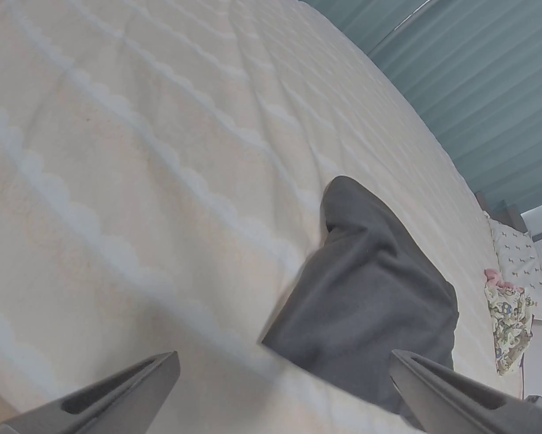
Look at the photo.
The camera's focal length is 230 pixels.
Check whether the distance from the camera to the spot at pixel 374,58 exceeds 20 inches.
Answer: Yes.
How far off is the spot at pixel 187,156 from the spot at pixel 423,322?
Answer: About 11.0 inches.
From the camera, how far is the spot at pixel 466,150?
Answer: About 49.7 inches.
